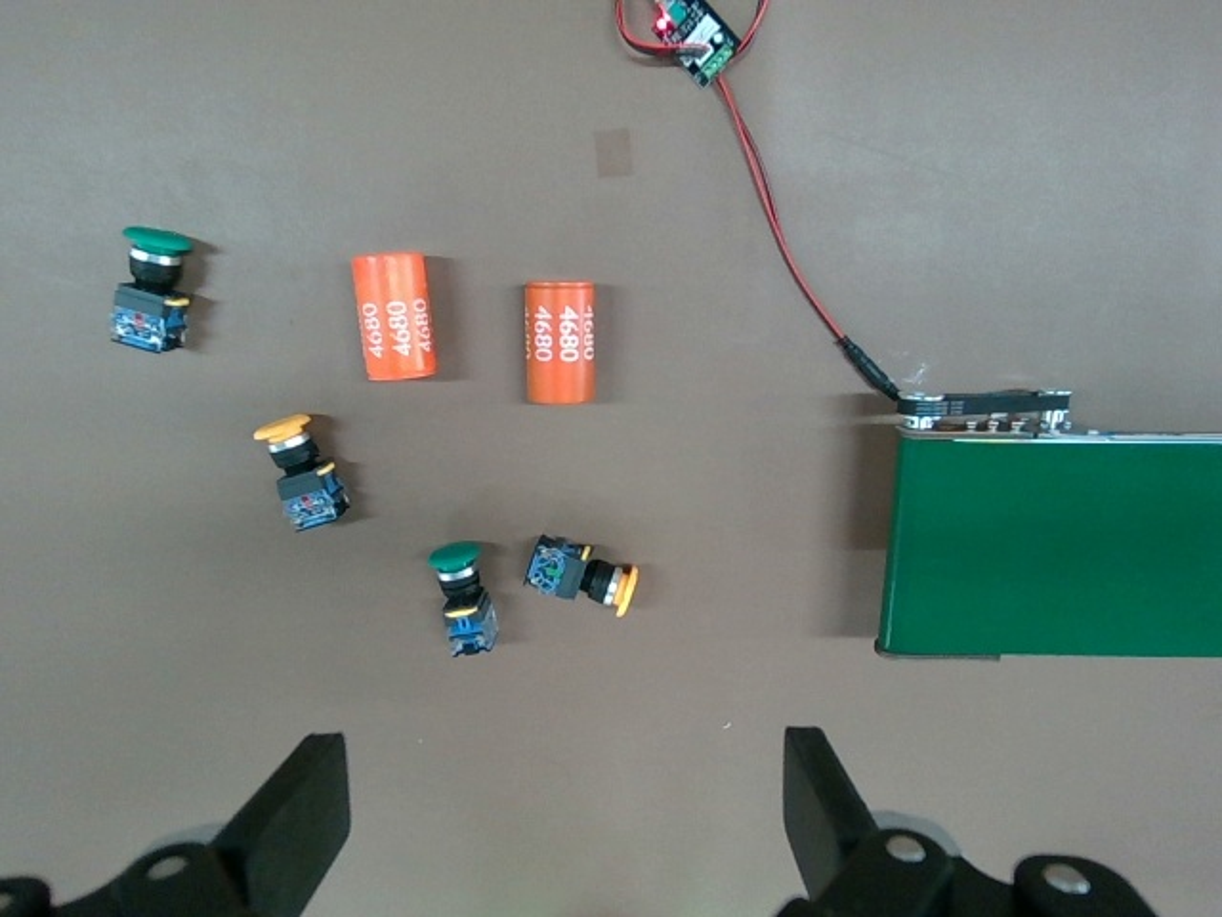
Q: From which side should air be blown at the dark green round cap located at (149, 239) to move it away from the photo's middle, left or right?
A: right
Q: Were the wrist camera rolled upside down about its lens axis, would the dark green round cap located at (149, 239) show up to the right or left of the orange cylinder located at (392, 281)?
A: right
Q: After turning this image 90 degrees to the right, is the orange cylinder located at (392, 281) in the bottom or top half?
A: top
